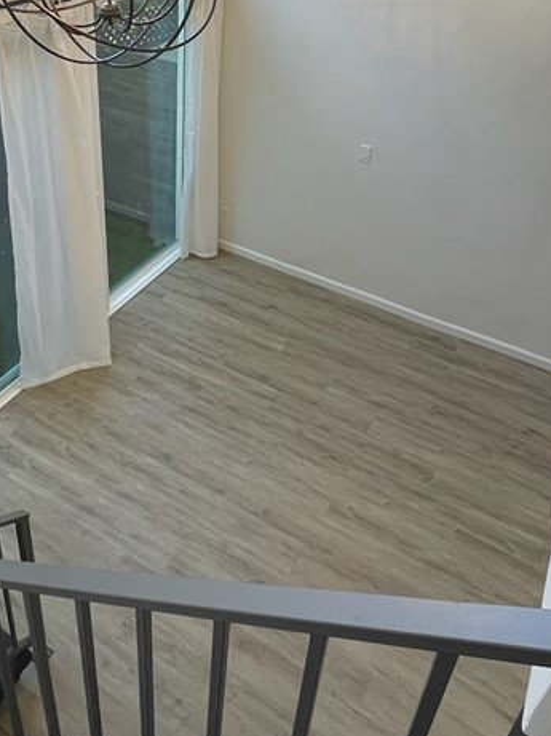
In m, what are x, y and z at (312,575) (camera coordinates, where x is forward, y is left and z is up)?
(3.50, -0.15, -0.91)

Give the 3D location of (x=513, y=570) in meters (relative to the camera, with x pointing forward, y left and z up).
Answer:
(3.63, -1.12, -0.88)

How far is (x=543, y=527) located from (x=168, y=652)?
6.59 feet

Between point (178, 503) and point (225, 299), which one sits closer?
point (178, 503)

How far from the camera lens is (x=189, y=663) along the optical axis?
3142mm

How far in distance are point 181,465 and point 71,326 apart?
1081 mm

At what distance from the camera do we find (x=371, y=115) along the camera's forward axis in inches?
162

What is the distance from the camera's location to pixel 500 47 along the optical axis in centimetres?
355

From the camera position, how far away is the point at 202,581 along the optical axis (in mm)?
1028

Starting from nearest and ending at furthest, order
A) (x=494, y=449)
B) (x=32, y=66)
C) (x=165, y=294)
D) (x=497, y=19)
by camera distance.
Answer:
(x=32, y=66) → (x=497, y=19) → (x=494, y=449) → (x=165, y=294)

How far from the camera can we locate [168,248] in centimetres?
515

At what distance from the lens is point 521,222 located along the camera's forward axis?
162 inches

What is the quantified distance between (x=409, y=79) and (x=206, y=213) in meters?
1.87

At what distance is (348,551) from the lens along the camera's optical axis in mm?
3616

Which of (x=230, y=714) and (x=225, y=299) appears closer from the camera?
(x=230, y=714)

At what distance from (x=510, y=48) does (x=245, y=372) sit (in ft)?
8.42

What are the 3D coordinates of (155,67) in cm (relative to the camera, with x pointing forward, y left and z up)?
(416, 84, 213)

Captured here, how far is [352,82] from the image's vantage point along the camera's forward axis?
4025 millimetres

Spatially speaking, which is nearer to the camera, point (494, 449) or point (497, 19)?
point (497, 19)

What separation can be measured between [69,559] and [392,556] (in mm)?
1572

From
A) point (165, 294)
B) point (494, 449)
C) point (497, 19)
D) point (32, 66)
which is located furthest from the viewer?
point (165, 294)

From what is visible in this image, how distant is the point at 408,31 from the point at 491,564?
2.95 metres

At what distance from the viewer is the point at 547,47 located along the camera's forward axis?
3.45 metres
